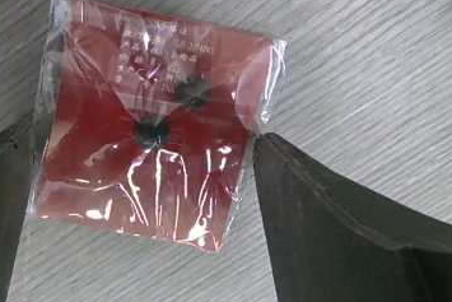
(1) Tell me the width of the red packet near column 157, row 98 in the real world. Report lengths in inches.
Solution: 2.5 inches
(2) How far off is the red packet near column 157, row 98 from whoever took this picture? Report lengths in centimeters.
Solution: 14.2 centimeters
